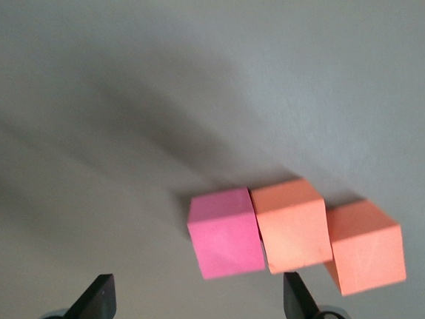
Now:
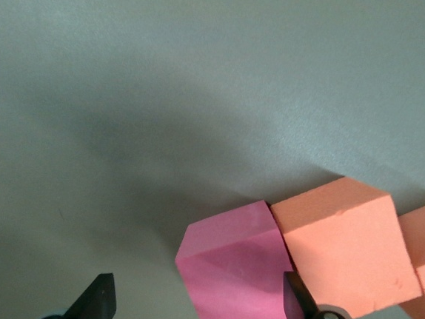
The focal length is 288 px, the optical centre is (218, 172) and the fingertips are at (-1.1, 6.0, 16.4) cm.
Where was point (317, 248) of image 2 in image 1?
[276, 226]
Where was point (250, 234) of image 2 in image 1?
[236, 213]
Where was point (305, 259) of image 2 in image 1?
[268, 232]
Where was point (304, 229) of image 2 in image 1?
[270, 213]
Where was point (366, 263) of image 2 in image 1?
[303, 238]
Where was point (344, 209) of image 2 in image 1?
[295, 204]
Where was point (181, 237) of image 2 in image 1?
[189, 207]
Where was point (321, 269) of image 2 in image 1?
[276, 238]
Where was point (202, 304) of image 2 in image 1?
[201, 253]
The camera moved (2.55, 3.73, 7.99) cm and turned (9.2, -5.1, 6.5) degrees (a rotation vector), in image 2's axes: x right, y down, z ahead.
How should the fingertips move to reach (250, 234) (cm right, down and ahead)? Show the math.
Match in image 1: (236, 213)
Lens distortion: small
Without the rotation = (236, 213) rotated by (-9.2, 5.1, -6.5) degrees = (271, 258)
Parallax in y = 258 - 234 = 24 px
Pixels from centre = 258 - 172 = 86 px
Depth = (focal length * move down - pixels from centre * move ahead) / parallax = (288 * 3.73 - 86 * 7.99) / 24 = (1074.24 - 687.14) / 24 = 387.1 / 24 = 16.1 cm
Right of the camera = (x - centre x) * depth / focal length = (250 - 218) * 16.1 / 288 = 1.8 cm
Down from the camera = (y - centre y) * depth / focal length = (234 - 172) * 16.1 / 288 = 3.5 cm
From the fingertips = (right, down, depth) - fingertips = (1.8, 3.5, 16.1) - (-1.1, 6.0, 16.4) = (2.9, -2.5, -0.3) cm
Would closing now pinch that exact spot? no
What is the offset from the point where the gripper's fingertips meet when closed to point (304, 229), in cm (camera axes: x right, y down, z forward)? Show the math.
Match in image 1: (270, 213)
Lens distortion: small
Without the rotation = (270, 213) rotated by (-9.2, 5.1, -6.5) degrees = (307, 255)
Parallax in y = 255 - 229 = 26 px
Pixels from centre = 255 - 172 = 83 px
Depth = (focal length * move down - pixels from centre * move ahead) / parallax = (288 * 3.73 - 83 * 7.99) / 26 = (1074.24 - 663.17) / 26 = 411.07 / 26 = 15.8 cm
Right of the camera = (x - centre x) * depth / focal length = (304 - 218) * 15.8 / 288 = 4.7 cm
Down from the camera = (y - centre y) * depth / focal length = (229 - 172) * 15.8 / 288 = 3.1 cm
From the fingertips = (right, down, depth) - fingertips = (4.7, 3.1, 15.8) - (-1.1, 6.0, 16.4) = (5.8, -2.9, -0.6) cm
Would closing now pinch that exact spot? no
